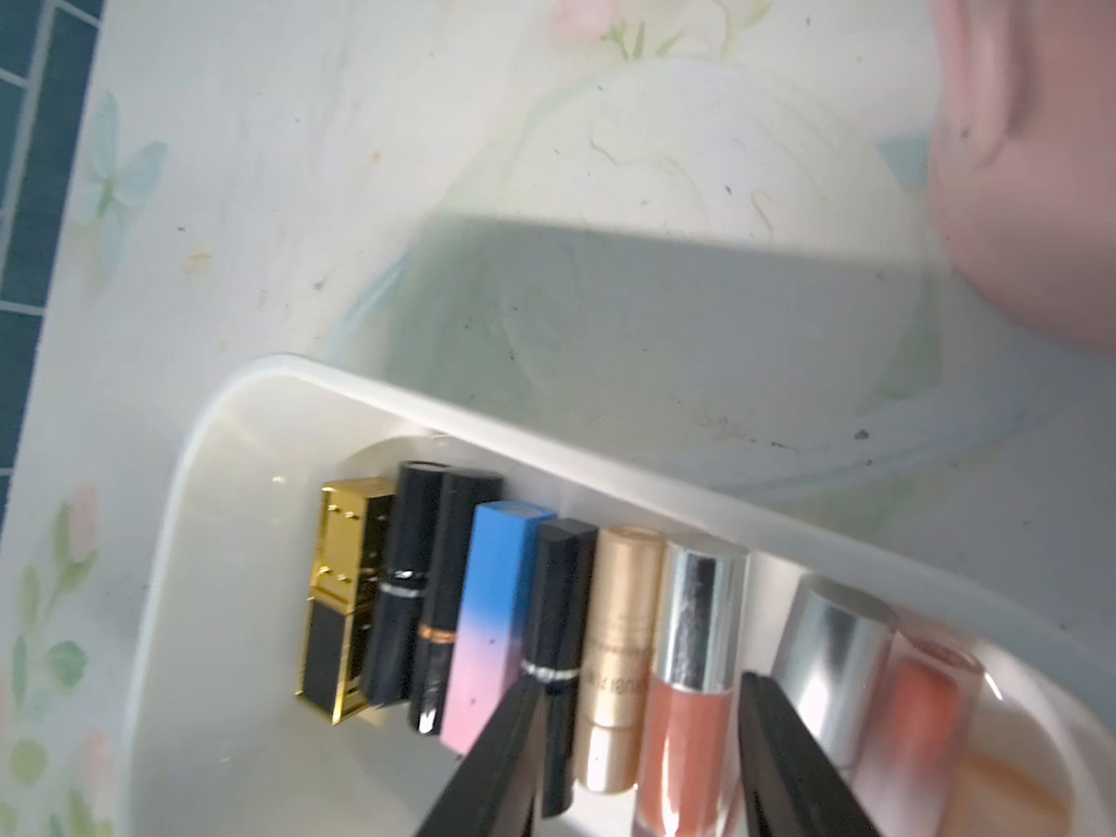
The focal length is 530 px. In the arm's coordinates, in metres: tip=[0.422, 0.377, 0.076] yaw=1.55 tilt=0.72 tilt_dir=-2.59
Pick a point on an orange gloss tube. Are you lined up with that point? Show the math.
Orange gloss tube: pixel (689, 693)
Spot straight below the gripper: (707, 632)
Offset right in the image ≈ -0.004 m
Offset up in the image ≈ -0.014 m
Image right, in the arm's axes = (cos(yaw), sin(yaw)) = (cos(1.55), sin(1.55)) = (0.021, 1.000)
Image up, in the arm's axes = (-sin(yaw), cos(yaw)) = (-1.000, 0.021)
Move = offset right * image right + offset up * image up = -0.004 * (0.021, 1.000) + (-0.014) * (-1.000, 0.021) = (0.014, -0.004) m
New position = tip + move = (0.422, 0.377) + (0.014, -0.004) = (0.436, 0.373) m
Length of the move = sqrt(0.014^2 + (-0.004)^2) = 0.015 m
Lined up (within 0.02 m)? 0.015 < 0.02, so yes
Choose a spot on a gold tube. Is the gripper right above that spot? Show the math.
Gold tube: pixel (622, 646)
Spot straight below the gripper: (707, 632)
Offset right in the image ≈ -0.023 m
Offset up in the image ≈ -0.005 m
Image right, in the arm's axes = (cos(yaw), sin(yaw)) = (cos(1.55), sin(1.55)) = (0.021, 1.000)
Image up, in the arm's axes = (-sin(yaw), cos(yaw)) = (-1.000, 0.021)
Move = offset right * image right + offset up * image up = -0.023 * (0.021, 1.000) + (-0.005) * (-1.000, 0.021) = (0.005, -0.023) m
New position = tip + move = (0.422, 0.377) + (0.005, -0.023) = (0.427, 0.354) m
Length of the move = sqrt(0.005^2 + (-0.023)^2) = 0.024 m
Lined up (within 0.02 m)? 0.024 >= 0.02, so no
